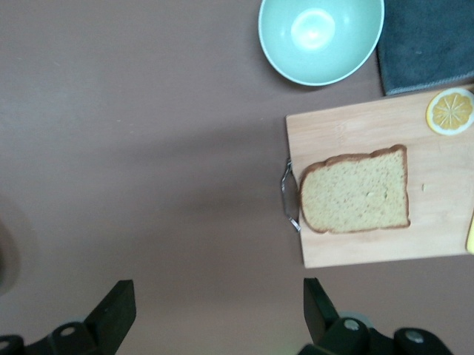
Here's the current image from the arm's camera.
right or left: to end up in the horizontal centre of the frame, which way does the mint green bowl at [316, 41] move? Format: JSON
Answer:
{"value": "left"}
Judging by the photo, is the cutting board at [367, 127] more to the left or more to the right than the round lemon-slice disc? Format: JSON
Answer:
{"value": "left"}
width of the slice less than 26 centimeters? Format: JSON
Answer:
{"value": true}
